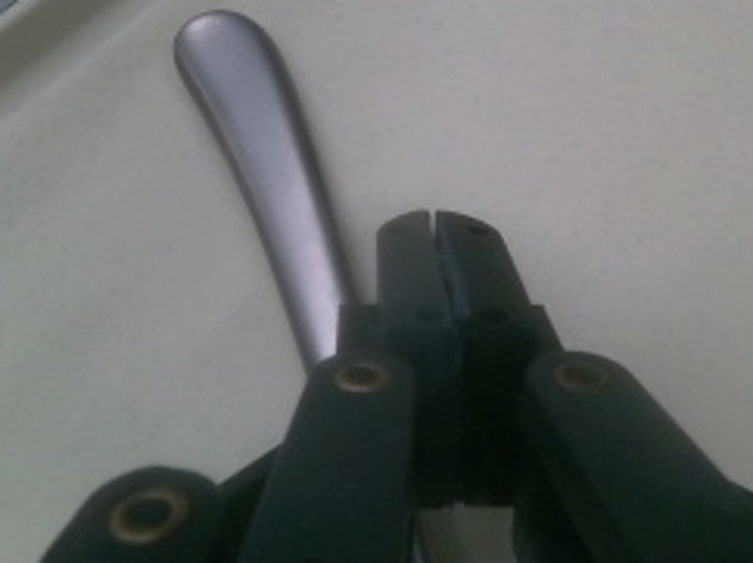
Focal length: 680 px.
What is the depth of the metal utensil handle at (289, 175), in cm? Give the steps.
Real size ≈ 1.5 cm
Edge pixels: (242, 196), (317, 164)
Size in the image = √((317 − 242)² + (196 − 164)²) = 82 px
Depth = focal length × real size ÷ size in the image = 680 × 1.5 ÷ 82 = 12.4 cm
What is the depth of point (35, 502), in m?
0.106
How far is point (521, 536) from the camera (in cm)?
7.4
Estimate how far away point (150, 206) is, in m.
0.122
